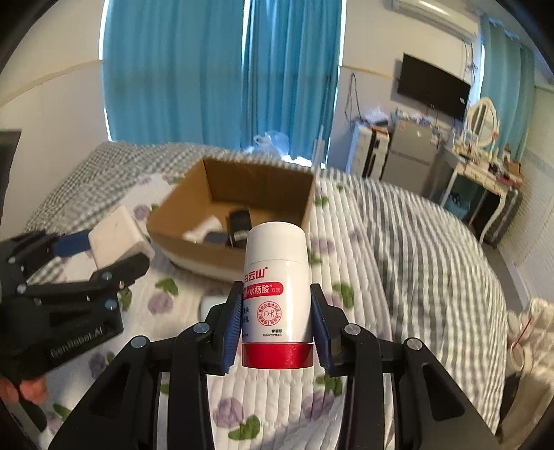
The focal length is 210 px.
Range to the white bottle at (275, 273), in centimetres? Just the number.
10.1
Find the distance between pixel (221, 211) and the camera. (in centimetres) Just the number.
43.3
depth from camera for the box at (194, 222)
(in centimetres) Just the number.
39.6
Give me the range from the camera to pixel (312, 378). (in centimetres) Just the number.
22.4
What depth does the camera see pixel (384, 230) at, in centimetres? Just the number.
40.6
